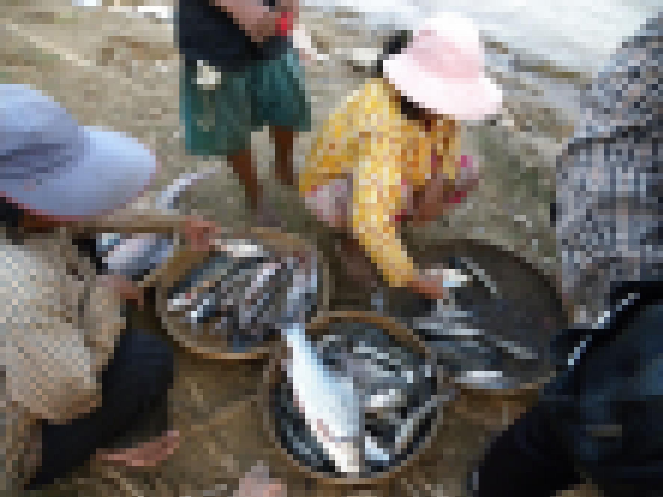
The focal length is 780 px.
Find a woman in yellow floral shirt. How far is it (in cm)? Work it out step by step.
Position in the image: (401, 146)
Edges: (355, 251), (457, 18)
Span in pixels = √((457 - 355)² + (251 - 18)²) = 254 px
True span ≈ 75.3 cm
Depth = focal length · true span / span in pixels = 780 · 75.3 / 254 = 231.2 cm
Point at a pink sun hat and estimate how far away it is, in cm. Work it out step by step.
Position in the image: (445, 70)
Edges: (412, 40), (494, 113)
Span in pixels = √((494 - 412)² + (113 - 40)²) = 110 px
True span ≈ 30.5 cm
Depth = focal length · true span / span in pixels = 780 · 30.5 / 110 = 216.3 cm
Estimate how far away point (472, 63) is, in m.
2.187
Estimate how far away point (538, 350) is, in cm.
249.3
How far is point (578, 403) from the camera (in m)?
1.681
